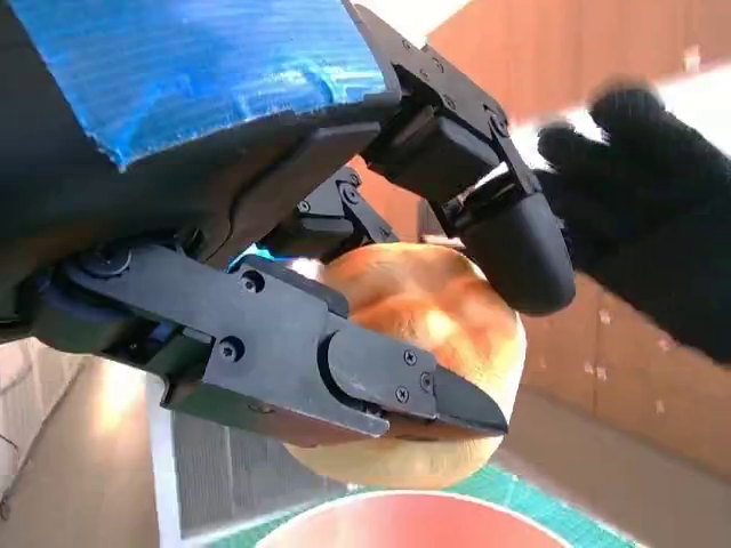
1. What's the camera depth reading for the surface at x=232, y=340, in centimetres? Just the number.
7.5
